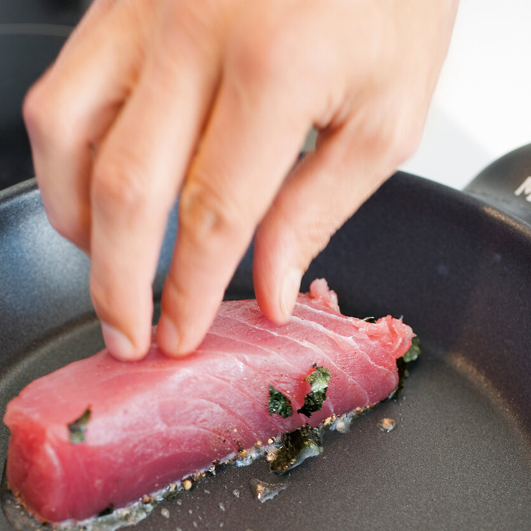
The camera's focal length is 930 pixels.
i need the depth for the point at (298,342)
approx. 29.1 cm

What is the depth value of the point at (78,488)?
approx. 26.3 cm

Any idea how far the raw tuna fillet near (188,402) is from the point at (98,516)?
approx. 4.2 cm

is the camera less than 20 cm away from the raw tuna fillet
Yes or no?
no

